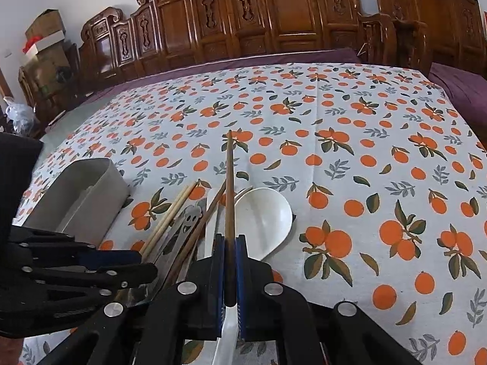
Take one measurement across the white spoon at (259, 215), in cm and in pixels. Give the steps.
True size ~ 5.7 cm
Edges: (246, 192), (278, 246)
Apparent size = sqrt((278 - 246)**2 + (246 - 192)**2) = 63 px
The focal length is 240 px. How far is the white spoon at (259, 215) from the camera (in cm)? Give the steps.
Depth = focal length * true size / apparent size = 240 * 5.7 / 63 = 21.7 cm
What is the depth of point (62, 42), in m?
1.448
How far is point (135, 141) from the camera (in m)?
0.425
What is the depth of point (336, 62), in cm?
82.4
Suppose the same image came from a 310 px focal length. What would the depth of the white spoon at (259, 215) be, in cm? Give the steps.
Depth = focal length * true size / apparent size = 310 * 5.7 / 63 = 28.0 cm
